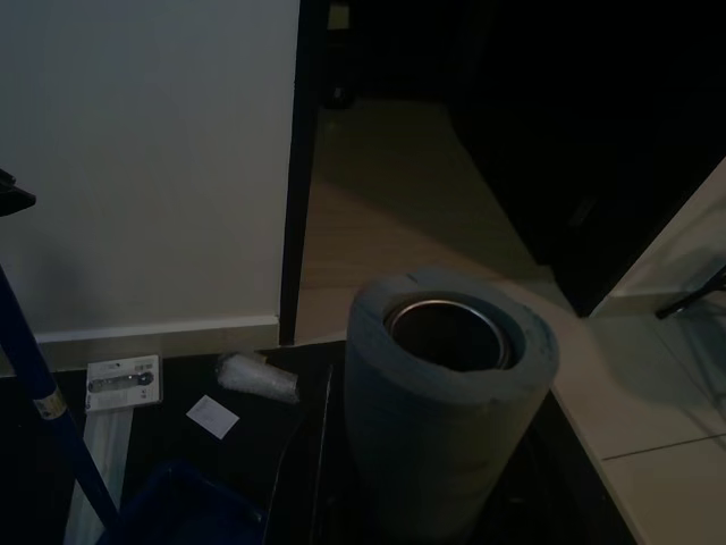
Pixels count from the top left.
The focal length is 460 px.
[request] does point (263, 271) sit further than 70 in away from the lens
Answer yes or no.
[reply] no
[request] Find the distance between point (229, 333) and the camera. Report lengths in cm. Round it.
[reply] Roughly 83 cm.
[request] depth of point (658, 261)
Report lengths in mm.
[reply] Depth: 1007 mm.
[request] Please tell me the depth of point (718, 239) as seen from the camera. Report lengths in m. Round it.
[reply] 0.99 m or so.
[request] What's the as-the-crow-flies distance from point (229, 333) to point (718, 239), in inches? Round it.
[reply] Roughly 42 in.
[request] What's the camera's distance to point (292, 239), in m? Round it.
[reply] Maybe 0.71 m.
